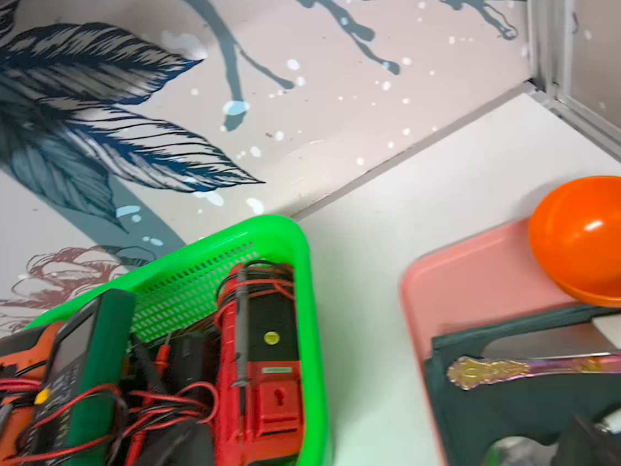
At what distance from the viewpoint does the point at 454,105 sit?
517mm

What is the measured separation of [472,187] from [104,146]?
0.441m

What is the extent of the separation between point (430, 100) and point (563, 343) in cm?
36.1

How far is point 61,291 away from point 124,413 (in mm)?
362

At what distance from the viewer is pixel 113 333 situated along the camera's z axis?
13.20 inches

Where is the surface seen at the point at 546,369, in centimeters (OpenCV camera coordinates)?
(19.0, 10.2, 26.8)

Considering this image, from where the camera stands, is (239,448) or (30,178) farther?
(30,178)

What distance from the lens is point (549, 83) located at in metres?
0.477

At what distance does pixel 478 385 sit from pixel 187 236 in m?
0.443

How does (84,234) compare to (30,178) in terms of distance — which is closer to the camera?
(30,178)

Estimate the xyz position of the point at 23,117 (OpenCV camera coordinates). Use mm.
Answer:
(-297, -116, 459)

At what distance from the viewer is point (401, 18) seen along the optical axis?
453 mm

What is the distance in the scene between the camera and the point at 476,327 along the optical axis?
1.023ft

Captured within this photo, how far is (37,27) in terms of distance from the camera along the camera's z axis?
0.412m

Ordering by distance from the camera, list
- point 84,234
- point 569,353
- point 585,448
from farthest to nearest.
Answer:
point 84,234 > point 569,353 > point 585,448

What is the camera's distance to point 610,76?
1.288 ft

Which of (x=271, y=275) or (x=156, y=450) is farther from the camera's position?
(x=271, y=275)

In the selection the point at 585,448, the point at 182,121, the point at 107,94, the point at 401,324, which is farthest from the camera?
the point at 182,121

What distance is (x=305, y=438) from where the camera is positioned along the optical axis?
0.249m

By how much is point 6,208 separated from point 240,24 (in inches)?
13.61

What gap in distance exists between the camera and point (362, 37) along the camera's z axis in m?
0.460

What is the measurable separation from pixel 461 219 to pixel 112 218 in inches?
17.83

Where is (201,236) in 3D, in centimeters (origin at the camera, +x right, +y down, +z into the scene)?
(-15.2, 0.3, 58.6)
